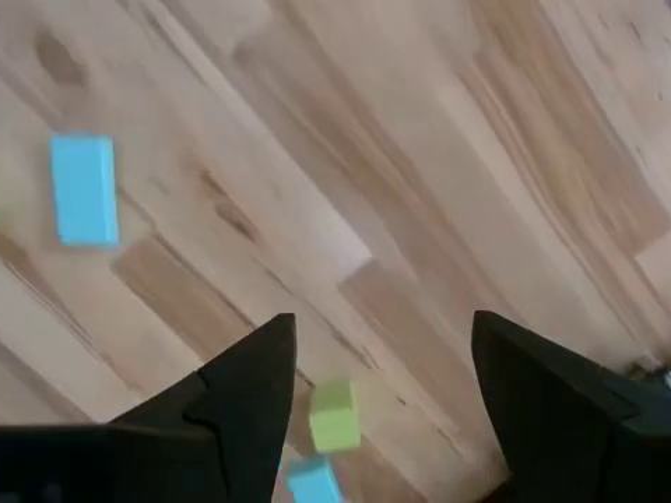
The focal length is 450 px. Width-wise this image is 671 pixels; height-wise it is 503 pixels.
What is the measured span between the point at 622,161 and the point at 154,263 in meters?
0.30

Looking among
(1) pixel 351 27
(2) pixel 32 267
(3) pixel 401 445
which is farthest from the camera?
(3) pixel 401 445

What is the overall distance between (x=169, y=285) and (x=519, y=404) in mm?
250

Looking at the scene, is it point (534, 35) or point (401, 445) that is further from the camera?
point (401, 445)

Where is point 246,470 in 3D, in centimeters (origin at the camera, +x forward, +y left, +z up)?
(7.1, 1.4, -3.4)

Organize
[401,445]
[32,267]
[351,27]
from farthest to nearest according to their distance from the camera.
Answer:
[401,445]
[32,267]
[351,27]

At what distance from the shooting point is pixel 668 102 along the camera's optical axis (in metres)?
0.27

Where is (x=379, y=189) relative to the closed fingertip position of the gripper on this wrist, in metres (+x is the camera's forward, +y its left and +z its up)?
(0.170, -0.014, 0.057)

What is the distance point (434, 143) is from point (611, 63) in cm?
11.6

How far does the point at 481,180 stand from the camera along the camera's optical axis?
0.28 meters

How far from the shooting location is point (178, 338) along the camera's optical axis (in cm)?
29.8

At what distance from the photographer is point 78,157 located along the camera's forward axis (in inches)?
9.93

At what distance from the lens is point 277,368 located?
0.282ft

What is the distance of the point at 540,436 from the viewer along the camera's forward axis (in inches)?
2.94

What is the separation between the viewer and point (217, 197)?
27.6 cm

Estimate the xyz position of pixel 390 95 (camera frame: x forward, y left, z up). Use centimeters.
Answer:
(26.5, -3.3, 9.2)

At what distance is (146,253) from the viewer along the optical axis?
283mm

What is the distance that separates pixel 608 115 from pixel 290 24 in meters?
0.20

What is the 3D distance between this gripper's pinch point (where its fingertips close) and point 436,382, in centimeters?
22.7

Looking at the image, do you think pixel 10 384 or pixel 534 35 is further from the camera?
pixel 10 384

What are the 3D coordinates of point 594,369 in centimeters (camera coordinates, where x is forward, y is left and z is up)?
(7.3, -4.3, -1.9)

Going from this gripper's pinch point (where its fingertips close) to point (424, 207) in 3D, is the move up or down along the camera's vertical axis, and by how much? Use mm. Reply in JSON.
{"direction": "up", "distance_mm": 46}

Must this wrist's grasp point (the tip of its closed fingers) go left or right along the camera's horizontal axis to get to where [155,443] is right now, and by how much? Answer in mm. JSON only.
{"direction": "left", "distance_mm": 31}

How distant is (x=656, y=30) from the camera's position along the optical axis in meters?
0.26

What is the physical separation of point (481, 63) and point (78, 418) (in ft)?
1.14

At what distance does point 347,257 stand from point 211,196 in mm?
92
